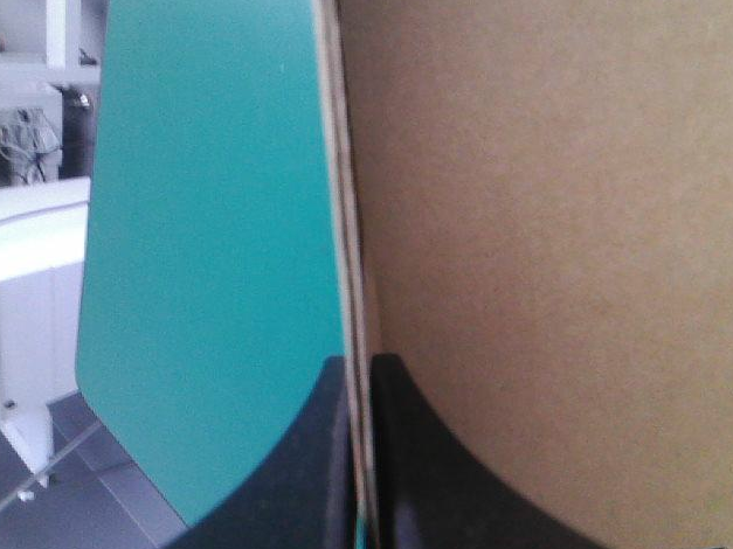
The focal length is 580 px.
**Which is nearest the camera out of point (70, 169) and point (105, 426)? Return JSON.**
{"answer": "point (105, 426)"}

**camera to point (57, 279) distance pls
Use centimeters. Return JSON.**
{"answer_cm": 130}

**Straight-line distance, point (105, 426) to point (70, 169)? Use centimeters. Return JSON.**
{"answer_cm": 169}

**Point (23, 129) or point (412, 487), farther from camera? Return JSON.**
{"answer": "point (23, 129)"}

